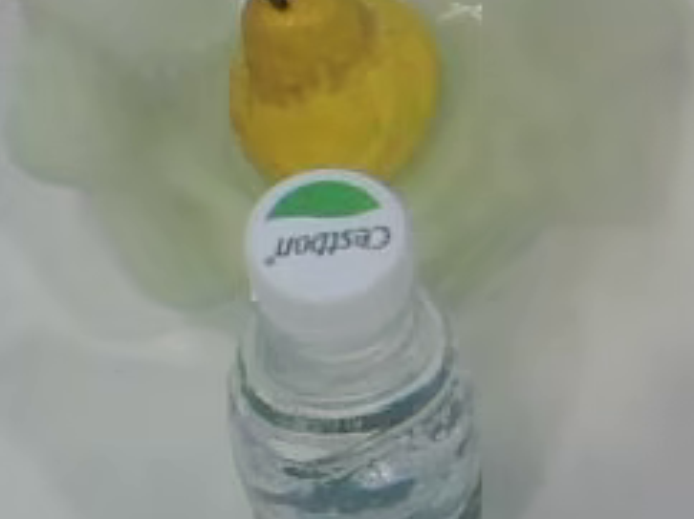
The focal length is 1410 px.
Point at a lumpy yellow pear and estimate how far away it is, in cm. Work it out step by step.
Pixel: (331, 84)
Edge pixels: (230, 75), (440, 75)
Size in pixels = 440 − 230 = 210 px
True size ≈ 6.8 cm
Distance = focal length × true size ÷ size in pixels = 1410 × 6.8 ÷ 210 = 45.7 cm
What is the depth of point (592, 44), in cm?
47.8
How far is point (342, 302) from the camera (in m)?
0.259
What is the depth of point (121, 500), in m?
0.427
